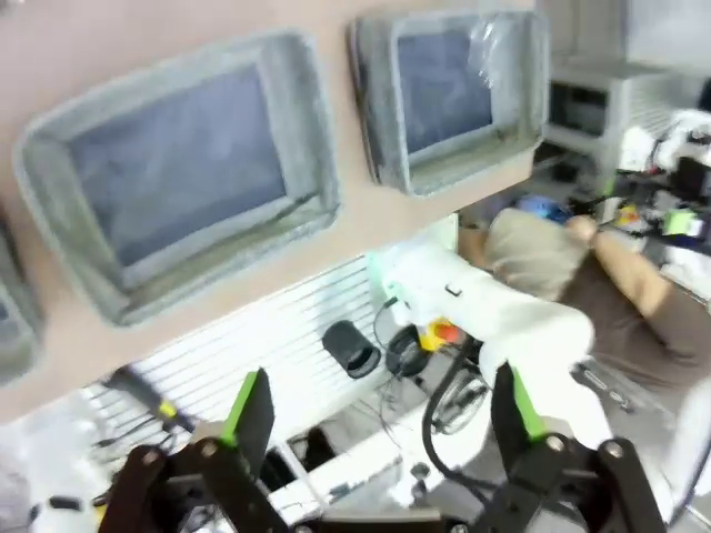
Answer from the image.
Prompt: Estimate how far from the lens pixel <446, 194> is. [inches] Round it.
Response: 25 inches

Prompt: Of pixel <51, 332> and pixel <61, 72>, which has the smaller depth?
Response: pixel <61, 72>

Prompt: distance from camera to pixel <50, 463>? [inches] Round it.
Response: 18 inches

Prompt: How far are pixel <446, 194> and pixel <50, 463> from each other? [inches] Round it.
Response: 31 inches

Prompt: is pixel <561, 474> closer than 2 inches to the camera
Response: no

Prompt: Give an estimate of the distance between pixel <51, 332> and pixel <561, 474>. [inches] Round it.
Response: 19 inches

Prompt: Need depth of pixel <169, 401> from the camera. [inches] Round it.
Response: 26 inches

